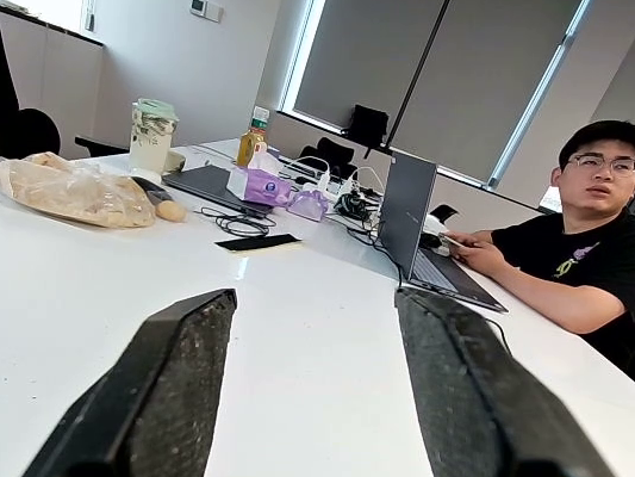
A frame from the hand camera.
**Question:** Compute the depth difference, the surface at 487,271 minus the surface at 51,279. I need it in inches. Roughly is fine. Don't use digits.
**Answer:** twenty-seven inches

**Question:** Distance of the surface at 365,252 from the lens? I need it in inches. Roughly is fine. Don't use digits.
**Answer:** thirty-four inches

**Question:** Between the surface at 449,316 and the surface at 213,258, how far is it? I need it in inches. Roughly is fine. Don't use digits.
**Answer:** nineteen inches

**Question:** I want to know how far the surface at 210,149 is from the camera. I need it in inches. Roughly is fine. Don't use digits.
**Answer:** fifty-two inches

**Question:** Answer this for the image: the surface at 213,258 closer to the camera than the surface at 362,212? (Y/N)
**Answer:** Y

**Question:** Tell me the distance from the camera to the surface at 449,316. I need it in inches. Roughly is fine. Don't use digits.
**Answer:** three inches

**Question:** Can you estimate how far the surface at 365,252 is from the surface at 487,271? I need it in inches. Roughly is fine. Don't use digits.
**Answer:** sixteen inches

